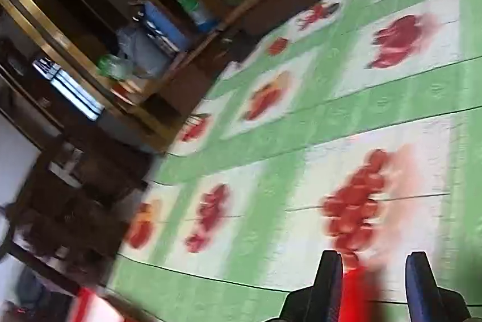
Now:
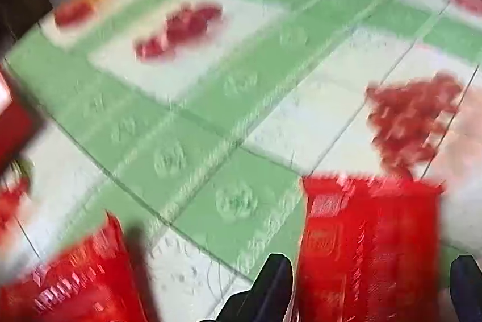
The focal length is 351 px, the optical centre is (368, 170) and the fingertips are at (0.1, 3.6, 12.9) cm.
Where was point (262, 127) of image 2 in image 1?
[271, 269]
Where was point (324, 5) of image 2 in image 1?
[286, 139]
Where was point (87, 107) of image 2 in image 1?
[175, 301]
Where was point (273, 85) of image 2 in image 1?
[268, 232]
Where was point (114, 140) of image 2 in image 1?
[197, 317]
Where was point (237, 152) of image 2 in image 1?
[261, 294]
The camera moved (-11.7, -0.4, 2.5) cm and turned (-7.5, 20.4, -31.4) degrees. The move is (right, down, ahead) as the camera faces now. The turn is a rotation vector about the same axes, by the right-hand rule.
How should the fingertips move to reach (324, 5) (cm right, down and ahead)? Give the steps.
Match in image 1: (286, 139)
Lens distortion: significant, but it mostly cancels in the depth
Without the rotation = (286, 139) rotated by (7.5, -20.4, 31.4) degrees = (187, 2)
Disparity in x = 187 - 324 = -137 px
Pixels from centre = 187 - 368 = -181 px
Depth = (focal length * move right - pixels from centre * move ahead) / disparity = (351 * (-11.7) - (-181) * 2.5) / (-137) = (-4106.7 - (-452.5)) / (-137) = -3654.2 / (-137) = 26.7 cm
Right of the camera ≈ -3.7 cm
Down from the camera ≈ -13.6 cm
Offset = (right, down, depth) - fingertips = (-3.7, -13.6, 26.7) - (0.1, 3.6, 12.9) = (-3.8, -17.2, 13.8) cm
Between the fingers? no
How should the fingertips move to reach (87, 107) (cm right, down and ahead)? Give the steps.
Match in image 1: (175, 301)
Lens distortion: significant, but it mostly cancels in the depth
Without the rotation = (175, 301) rotated by (7.5, -20.4, 31.4) degrees = (-73, 91)
Disparity in x = -73 - 87 = -160 px
Pixels from centre = -73 - 368 = -441 px
Depth = (focal length * move right - pixels from centre * move ahead) / disparity = (351 * (-11.7) - (-441) * 2.5) / (-160) = (-4106.7 - (-1102.5)) / (-160) = -3004.2 / (-160) = 18.8 cm
Right of the camera ≈ -20.2 cm
Down from the camera ≈ -4.5 cm
Offset = (right, down, depth) - fingertips = (-20.2, -4.5, 18.8) - (0.1, 3.6, 12.9) = (-20.3, -8.1, 5.9) cm
Between the fingers? no
